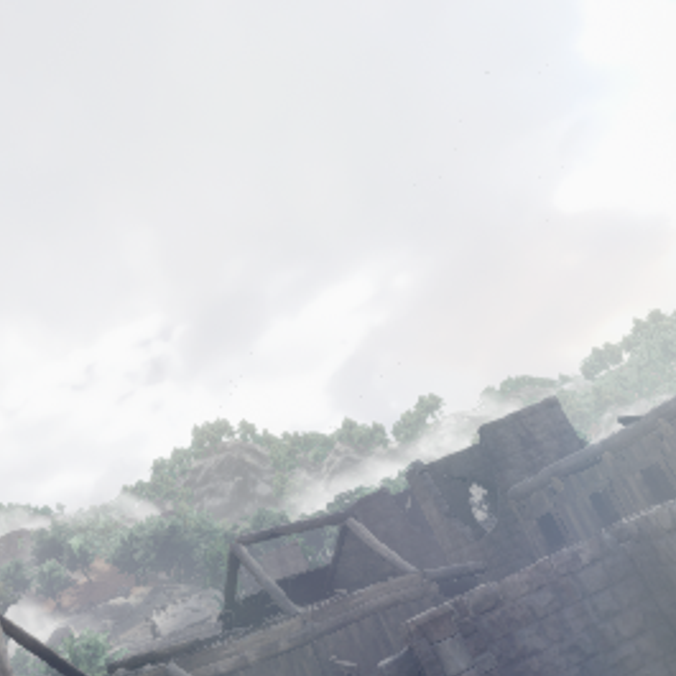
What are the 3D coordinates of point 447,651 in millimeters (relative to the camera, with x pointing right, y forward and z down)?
(1867, 16938, 5815)

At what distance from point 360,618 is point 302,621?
6.64ft

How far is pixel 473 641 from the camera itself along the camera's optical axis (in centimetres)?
1730

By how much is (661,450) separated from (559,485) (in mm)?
3878

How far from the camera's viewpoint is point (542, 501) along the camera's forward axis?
26.7 m

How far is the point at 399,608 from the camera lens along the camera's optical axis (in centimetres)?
2952

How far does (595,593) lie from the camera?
1791cm

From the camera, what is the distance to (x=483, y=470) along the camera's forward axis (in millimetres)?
43582

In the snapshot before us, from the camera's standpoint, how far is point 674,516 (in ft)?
52.4

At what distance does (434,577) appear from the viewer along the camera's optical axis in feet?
99.4

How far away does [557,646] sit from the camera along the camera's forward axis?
17.6 m

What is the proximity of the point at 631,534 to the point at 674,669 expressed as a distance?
2446 mm

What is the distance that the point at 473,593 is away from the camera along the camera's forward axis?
17775 mm

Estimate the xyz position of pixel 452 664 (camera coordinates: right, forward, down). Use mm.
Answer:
(1948, 16874, 6015)

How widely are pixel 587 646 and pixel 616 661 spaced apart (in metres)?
0.54

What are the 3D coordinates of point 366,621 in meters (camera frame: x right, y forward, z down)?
(0.59, 28.88, 9.12)
